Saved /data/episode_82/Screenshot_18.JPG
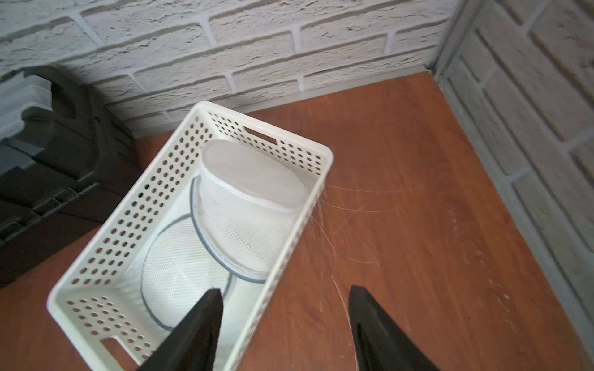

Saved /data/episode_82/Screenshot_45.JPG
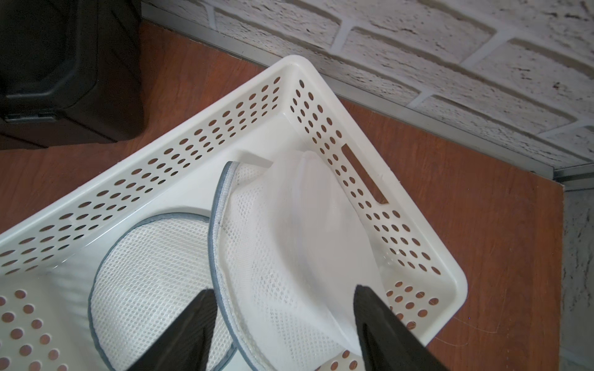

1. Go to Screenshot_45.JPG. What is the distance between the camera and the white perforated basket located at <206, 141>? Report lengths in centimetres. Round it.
21 cm.
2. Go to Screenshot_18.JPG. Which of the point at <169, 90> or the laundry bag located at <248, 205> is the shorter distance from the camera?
The laundry bag located at <248, 205>.
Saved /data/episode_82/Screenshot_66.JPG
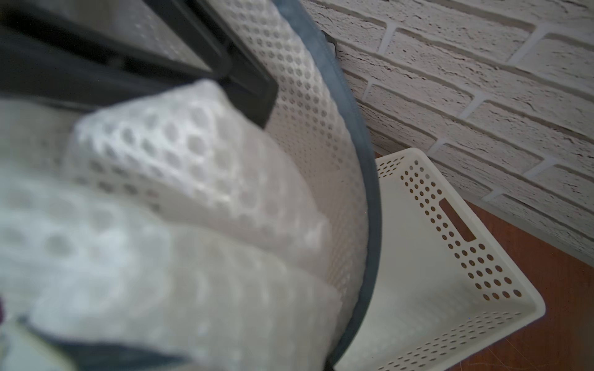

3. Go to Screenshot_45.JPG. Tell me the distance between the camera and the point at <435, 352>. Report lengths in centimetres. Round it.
25 cm.
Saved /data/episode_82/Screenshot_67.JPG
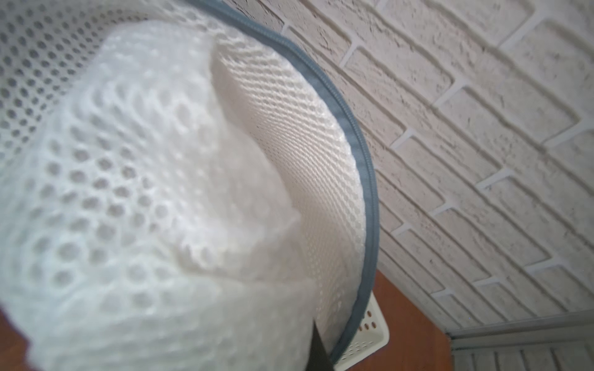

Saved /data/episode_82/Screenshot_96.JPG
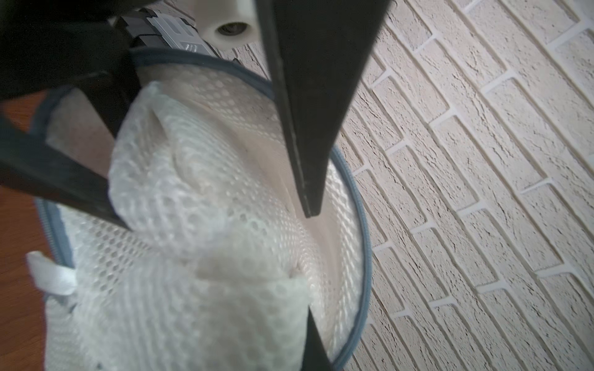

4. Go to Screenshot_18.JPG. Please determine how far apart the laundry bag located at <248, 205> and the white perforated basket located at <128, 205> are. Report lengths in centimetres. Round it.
20 cm.
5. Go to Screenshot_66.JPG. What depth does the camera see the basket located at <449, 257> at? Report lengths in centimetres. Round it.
35 cm.
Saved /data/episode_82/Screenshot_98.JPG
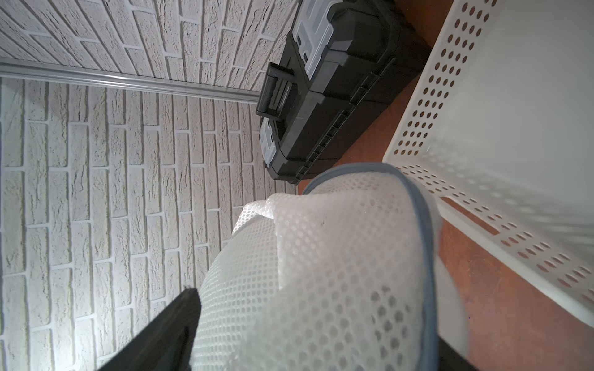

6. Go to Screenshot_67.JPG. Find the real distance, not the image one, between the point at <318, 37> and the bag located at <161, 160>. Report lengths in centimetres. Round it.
42 cm.
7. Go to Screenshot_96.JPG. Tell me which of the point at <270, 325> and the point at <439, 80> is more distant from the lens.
The point at <439, 80>.
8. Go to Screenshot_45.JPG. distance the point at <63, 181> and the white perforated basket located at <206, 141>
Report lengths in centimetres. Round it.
17 cm.
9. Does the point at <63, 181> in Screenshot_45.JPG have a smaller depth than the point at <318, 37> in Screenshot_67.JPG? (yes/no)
Yes.
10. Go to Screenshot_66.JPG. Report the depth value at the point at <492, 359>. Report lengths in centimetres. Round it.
29 cm.
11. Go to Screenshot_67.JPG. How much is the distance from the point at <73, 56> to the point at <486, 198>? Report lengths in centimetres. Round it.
51 cm.
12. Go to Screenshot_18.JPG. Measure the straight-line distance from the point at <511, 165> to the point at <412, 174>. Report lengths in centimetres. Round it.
12 cm.
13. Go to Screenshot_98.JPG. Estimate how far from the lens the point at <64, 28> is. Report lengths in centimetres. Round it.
49 cm.
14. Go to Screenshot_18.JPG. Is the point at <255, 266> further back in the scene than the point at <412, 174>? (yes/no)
No.
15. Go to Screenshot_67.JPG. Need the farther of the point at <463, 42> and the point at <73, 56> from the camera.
The point at <463, 42>.
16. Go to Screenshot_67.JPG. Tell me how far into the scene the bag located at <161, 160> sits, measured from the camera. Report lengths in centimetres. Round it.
5 cm.
